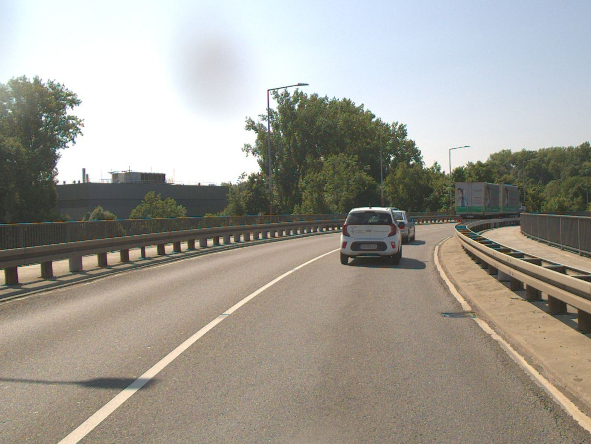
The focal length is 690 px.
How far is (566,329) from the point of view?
7903mm

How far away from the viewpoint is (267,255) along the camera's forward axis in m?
22.1

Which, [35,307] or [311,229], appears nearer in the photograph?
[35,307]

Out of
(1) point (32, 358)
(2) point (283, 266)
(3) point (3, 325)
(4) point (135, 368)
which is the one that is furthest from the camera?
(2) point (283, 266)

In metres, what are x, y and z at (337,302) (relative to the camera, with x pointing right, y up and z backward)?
(0.67, -1.24, -11.04)

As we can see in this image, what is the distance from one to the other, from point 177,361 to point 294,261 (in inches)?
482

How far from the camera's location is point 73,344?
25.7 ft

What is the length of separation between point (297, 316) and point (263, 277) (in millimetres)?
5218

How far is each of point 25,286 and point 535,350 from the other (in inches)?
371

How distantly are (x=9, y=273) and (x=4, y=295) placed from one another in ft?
4.34

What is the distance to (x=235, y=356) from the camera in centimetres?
714

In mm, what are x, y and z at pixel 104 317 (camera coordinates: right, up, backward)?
(-2648, -1257, -9753)

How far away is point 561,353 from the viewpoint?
22.3 ft

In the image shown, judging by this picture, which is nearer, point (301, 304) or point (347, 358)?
point (347, 358)

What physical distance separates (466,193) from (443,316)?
4953cm

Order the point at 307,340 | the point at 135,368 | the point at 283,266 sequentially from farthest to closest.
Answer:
the point at 283,266 → the point at 307,340 → the point at 135,368

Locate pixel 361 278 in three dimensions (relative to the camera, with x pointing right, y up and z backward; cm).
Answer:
(141, -117, -1470)

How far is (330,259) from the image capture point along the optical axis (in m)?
20.1

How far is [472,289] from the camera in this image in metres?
12.3

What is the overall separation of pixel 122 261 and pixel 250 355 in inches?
465

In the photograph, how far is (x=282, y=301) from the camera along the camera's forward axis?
440 inches

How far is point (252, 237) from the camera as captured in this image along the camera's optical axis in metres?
33.4

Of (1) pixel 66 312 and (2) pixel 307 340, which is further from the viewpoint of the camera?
(1) pixel 66 312
